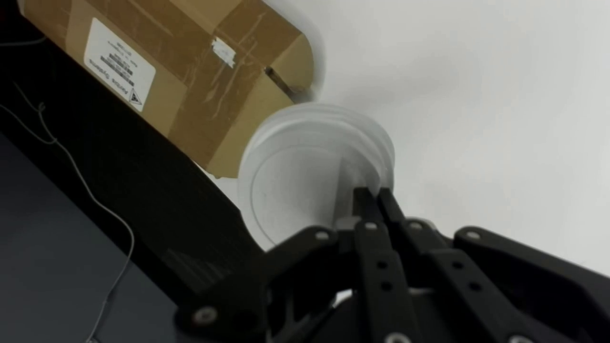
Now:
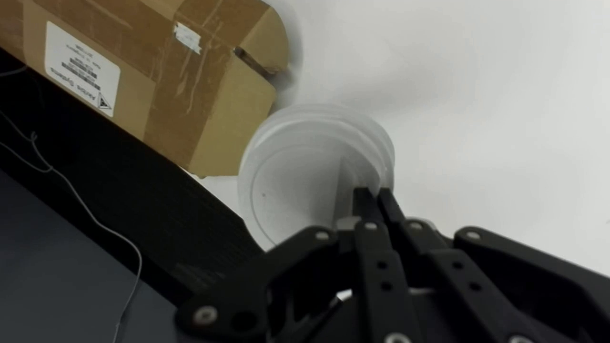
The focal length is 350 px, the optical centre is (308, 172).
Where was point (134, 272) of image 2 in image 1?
[125, 253]
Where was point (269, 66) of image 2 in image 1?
[294, 86]
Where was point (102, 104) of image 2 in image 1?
[133, 98]
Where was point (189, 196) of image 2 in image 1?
[188, 185]
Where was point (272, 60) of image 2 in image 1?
[297, 81]
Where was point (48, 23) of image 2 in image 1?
[94, 19]
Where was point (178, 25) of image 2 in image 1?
[216, 39]
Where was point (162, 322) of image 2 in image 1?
[148, 305]
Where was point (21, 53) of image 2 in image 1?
[63, 42]
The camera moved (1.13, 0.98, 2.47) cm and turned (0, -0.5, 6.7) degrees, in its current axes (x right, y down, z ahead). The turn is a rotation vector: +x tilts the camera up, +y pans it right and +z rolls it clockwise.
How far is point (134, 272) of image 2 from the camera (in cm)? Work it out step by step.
Same point in image 1: (125, 253)
Lens distortion: small
With the camera's turn undone = (125, 253) rotated by (0, 0.5, -6.7) degrees = (139, 273)
Disparity in x = 139 − 134 = 5 px, too small to triangulate
Estimated depth ≈ 143.1 cm
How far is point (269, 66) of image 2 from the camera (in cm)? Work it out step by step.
Same point in image 1: (294, 86)
Lens distortion: small
With the camera's turn undone = (294, 86) rotated by (0, 0.5, -6.7) degrees = (287, 88)
Disparity in y = 88 − 66 = 22 px
Pixels from centre = 88 − 172 = -84 px
Depth = (focal length × move down − pixels from centre × move ahead) ÷ disparity = (350 × 0.98 − (-84) × 2.47) ÷ 22 = (343 − (-207.48)) ÷ 22 = 550.48 ÷ 22 = 25.0 cm
